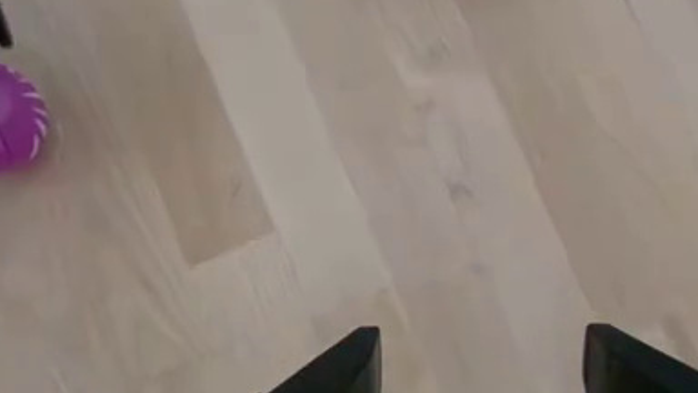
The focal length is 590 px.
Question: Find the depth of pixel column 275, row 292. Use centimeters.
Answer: 31.0 cm

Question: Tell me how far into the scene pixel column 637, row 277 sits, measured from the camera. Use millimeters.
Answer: 305 mm

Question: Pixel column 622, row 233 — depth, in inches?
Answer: 12.2 in

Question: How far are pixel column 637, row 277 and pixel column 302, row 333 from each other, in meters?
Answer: 0.185 m

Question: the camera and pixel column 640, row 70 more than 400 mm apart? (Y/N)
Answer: N

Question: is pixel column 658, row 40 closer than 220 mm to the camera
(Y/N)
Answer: N

